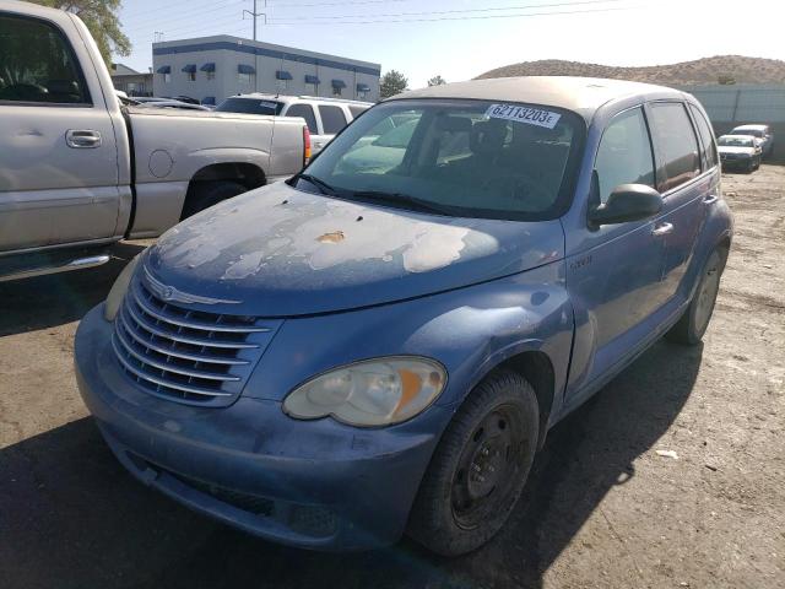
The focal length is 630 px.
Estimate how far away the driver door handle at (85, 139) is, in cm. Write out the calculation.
Edges: (65, 139), (101, 139)
True size ≈ 25.3 cm
Size in pixels = 101 - 65 = 36 px
Distance = focal length * true size / size in pixels = 630 * 25.3 / 36 = 442.8 cm
